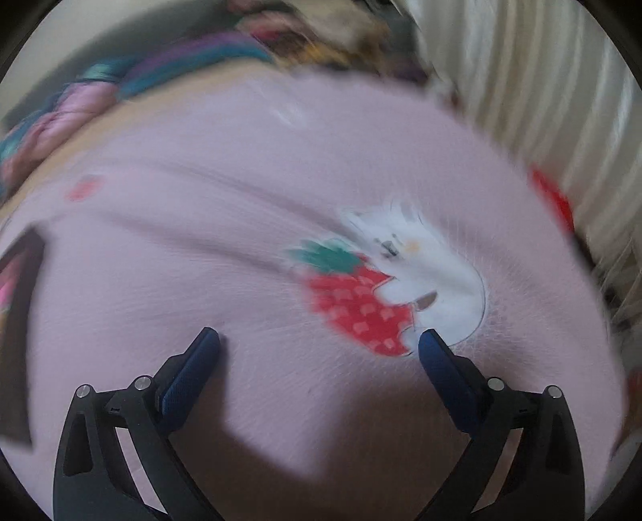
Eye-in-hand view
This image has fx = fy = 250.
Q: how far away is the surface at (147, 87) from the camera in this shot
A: 22.9 in
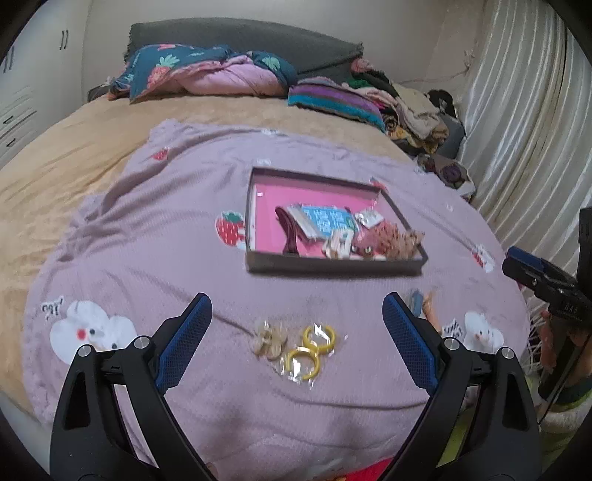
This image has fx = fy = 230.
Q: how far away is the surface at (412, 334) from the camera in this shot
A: 3.0 in
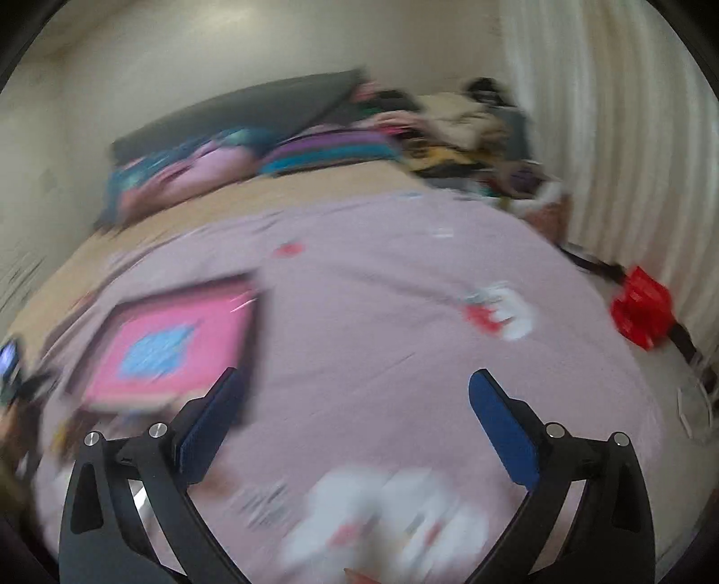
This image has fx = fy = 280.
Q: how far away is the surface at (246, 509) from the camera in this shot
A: 6.2 in
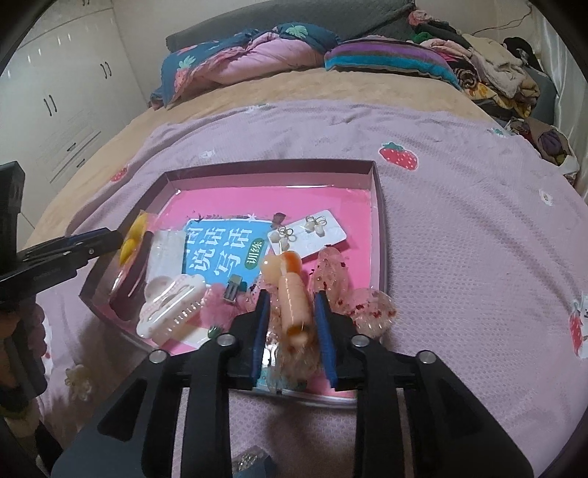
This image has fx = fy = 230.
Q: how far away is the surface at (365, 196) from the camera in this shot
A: 9.4 in
